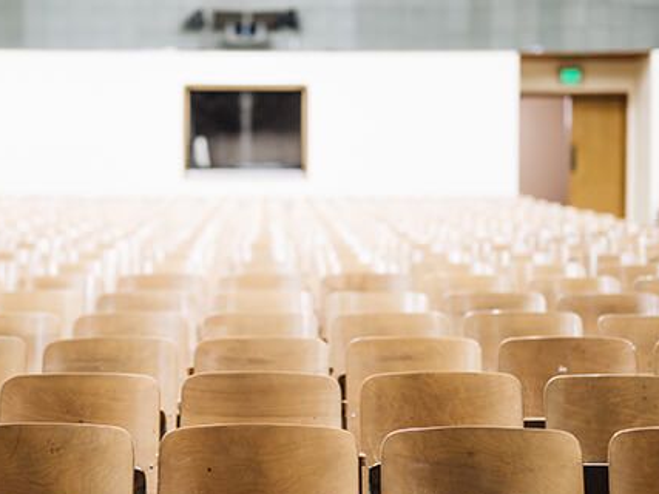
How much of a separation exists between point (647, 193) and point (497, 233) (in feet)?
34.8

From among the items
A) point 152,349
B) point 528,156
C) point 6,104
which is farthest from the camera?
point 528,156

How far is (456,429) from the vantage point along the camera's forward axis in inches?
108

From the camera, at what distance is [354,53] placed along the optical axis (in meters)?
19.5

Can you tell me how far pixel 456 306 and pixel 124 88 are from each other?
14397mm

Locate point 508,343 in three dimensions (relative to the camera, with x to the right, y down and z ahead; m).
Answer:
(0.59, 0.32, 4.20)

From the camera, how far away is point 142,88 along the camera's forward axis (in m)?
19.3

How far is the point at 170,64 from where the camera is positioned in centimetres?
1920

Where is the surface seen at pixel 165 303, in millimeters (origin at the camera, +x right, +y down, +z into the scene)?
(-707, 243, 5430)

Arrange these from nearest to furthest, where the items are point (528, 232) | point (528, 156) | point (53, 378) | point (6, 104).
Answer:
point (53, 378), point (528, 232), point (6, 104), point (528, 156)

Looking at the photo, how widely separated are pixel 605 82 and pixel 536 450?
60.8 feet

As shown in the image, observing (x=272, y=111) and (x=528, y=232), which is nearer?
(x=528, y=232)

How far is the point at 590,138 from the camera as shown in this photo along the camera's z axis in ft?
70.0

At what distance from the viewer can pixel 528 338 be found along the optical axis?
165 inches

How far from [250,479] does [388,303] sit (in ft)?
9.08

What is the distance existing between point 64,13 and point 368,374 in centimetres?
1599

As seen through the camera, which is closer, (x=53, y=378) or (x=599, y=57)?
(x=53, y=378)

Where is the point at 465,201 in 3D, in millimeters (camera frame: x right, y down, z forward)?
(1768, -592, 16671)

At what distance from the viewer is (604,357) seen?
163 inches

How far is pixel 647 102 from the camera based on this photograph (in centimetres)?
2002

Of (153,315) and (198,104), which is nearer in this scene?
(153,315)

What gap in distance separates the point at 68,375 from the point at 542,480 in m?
1.34

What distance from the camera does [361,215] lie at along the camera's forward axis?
1374cm
